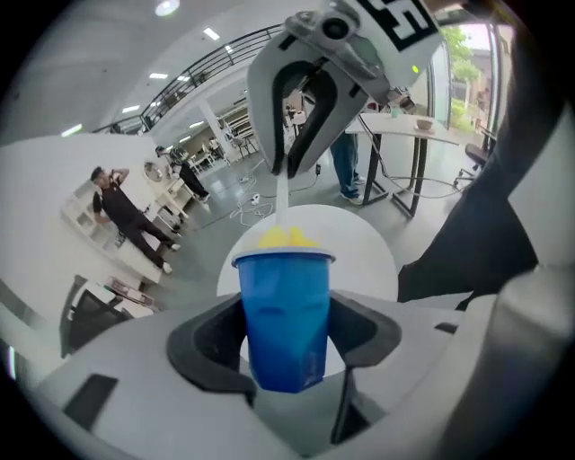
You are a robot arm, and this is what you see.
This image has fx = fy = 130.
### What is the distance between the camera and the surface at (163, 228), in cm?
201.7 centimetres

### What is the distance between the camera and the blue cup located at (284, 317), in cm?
5.7 centimetres

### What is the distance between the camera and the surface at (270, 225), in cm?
48.8 centimetres

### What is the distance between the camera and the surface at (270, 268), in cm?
6.3 centimetres

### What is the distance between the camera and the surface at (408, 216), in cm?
107.9 centimetres

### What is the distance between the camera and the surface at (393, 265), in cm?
26.5 centimetres

